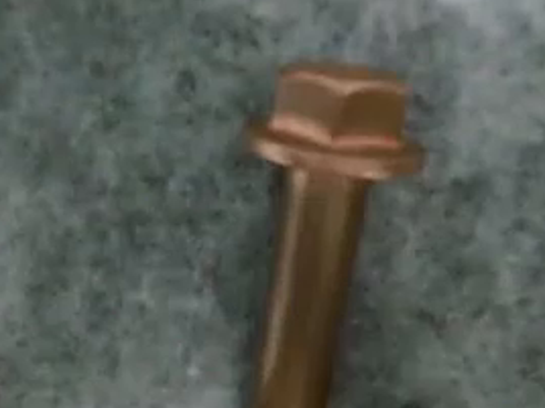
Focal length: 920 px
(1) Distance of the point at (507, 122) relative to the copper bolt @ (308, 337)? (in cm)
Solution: About 3.6 cm apart.
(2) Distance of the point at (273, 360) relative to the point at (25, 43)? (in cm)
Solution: About 5.2 cm apart.
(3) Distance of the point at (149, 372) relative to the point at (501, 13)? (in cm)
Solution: About 6.5 cm apart.
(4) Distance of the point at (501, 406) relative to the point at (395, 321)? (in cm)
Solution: About 1.8 cm apart.
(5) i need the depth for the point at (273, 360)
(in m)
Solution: The camera is 0.117 m from the point at (273, 360).
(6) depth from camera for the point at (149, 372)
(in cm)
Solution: Around 12.7 cm.
